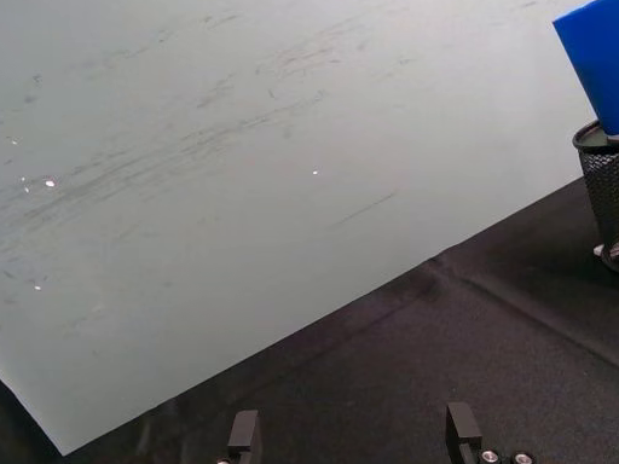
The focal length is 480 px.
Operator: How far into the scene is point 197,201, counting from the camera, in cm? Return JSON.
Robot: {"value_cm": 67.8}
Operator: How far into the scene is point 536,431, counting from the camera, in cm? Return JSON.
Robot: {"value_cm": 25.7}
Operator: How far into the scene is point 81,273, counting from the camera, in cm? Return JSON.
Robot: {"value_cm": 66.2}
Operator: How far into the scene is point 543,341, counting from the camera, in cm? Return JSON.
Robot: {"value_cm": 31.1}
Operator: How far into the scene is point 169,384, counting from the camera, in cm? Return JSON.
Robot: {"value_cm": 74.8}
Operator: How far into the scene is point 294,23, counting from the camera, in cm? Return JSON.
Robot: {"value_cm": 64.6}
